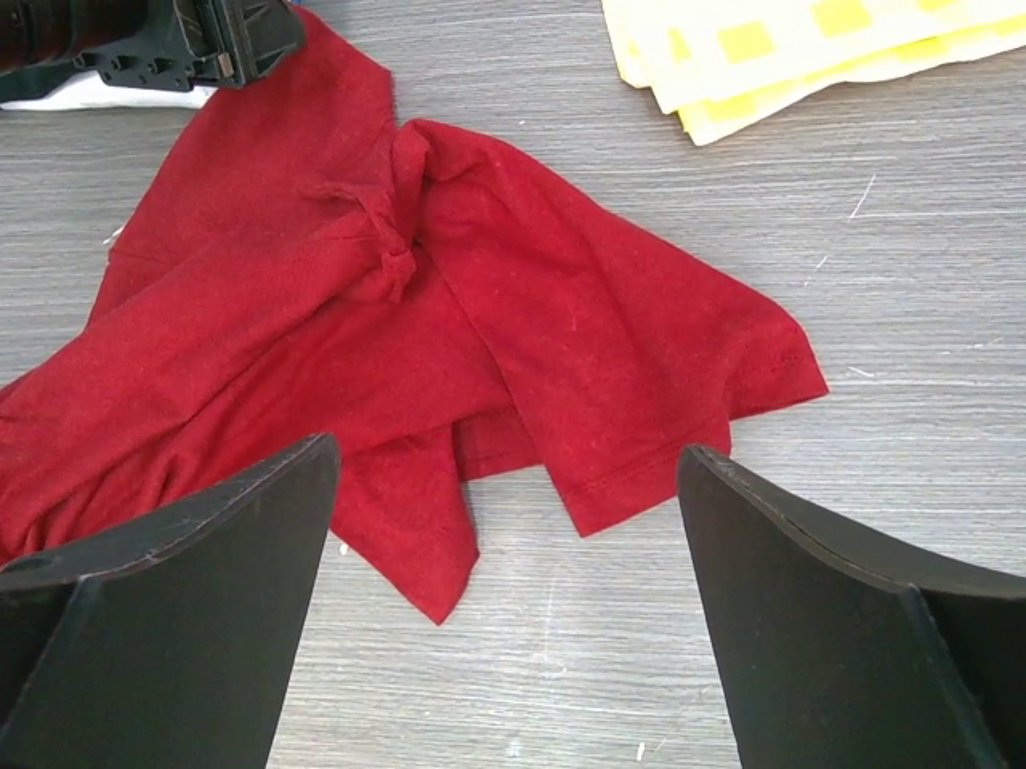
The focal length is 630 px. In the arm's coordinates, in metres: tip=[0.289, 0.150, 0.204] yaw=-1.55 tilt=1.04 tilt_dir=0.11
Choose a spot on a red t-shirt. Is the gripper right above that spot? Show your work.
Red t-shirt: at (290, 319)
Where the gripper would land: (558, 472)
Error right in the picture ~ -0.128 m
Error up in the picture ~ 0.074 m
Picture right, in the arm's axes = (cos(yaw), sin(yaw)) = (cos(-1.55), sin(-1.55)) = (0.021, -1.000)
Picture up, in the arm's axes = (-sin(yaw), cos(yaw)) = (1.000, 0.021)
Move = error right * picture right + error up * picture up = -0.128 * (0.021, -1.000) + 0.074 * (1.000, 0.021) = (0.071, 0.130) m
Target = tip + move = (0.289, 0.150) + (0.071, 0.130) = (0.360, 0.280) m
Distance to move = sqrt(0.071**2 + 0.130**2) = 0.148 m
Lined up (within 0.02 m)? 0.148 >= 0.02, so no
